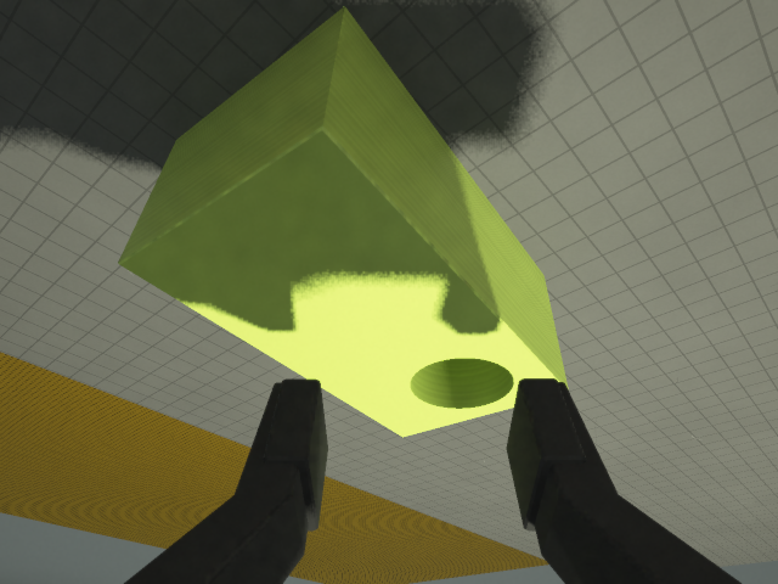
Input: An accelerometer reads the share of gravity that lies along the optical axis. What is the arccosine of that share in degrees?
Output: 51 degrees
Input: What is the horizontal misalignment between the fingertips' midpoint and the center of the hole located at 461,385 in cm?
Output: 4.1 centimetres
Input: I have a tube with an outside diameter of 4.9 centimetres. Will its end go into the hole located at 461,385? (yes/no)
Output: no
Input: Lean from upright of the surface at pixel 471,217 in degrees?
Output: 0 degrees
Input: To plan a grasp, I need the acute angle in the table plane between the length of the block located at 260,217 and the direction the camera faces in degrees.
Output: 37 degrees
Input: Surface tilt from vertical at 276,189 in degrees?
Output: 90 degrees
